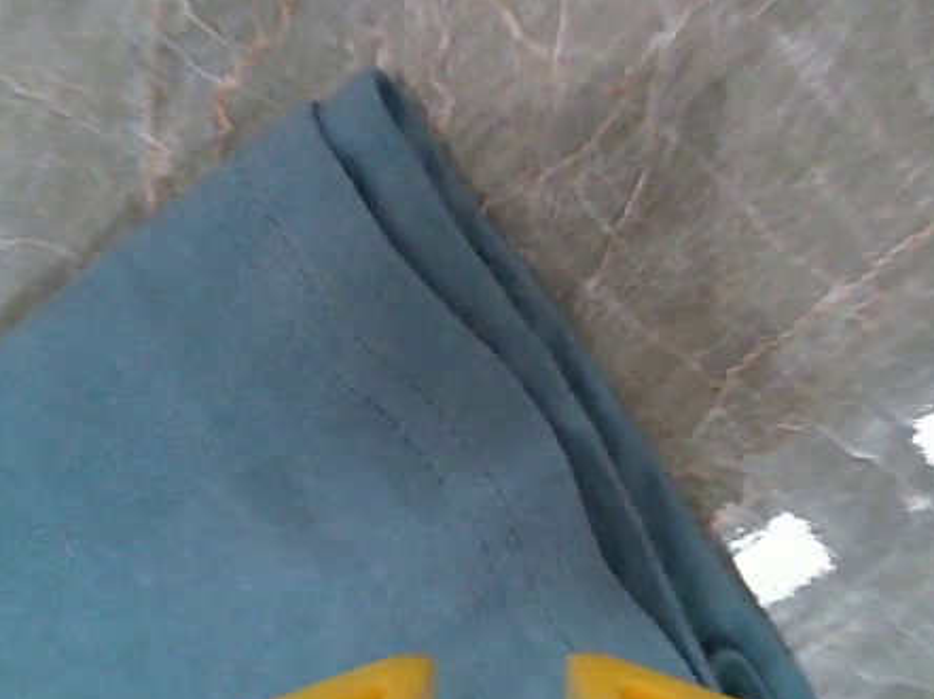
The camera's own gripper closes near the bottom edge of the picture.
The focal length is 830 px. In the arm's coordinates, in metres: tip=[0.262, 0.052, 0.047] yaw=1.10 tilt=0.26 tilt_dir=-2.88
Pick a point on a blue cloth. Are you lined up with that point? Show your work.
Blue cloth: at (308, 441)
Spot straight below the gripper: (534, 574)
Offset right in the picture ≈ -0.033 m
Offset up in the picture ≈ 0.019 m
Picture right, in the arm's axes = (cos(yaw), sin(yaw)) = (cos(1.10), sin(1.10)) = (0.454, 0.891)
Picture up, in the arm's axes = (-sin(yaw), cos(yaw)) = (-0.891, 0.454)
Move = offset right · picture right + offset up · picture up = -0.033 · (0.454, 0.891) + 0.019 · (-0.891, 0.454) = (-0.032, -0.021) m
New position = tip + move = (0.262, 0.052) + (-0.032, -0.021) = (0.230, 0.031) m
Distance to move = √((-0.032)² + (-0.021)²) = 0.038 m
Lined up (within 0.02 m)? 0.038 ≥ 0.02, so no
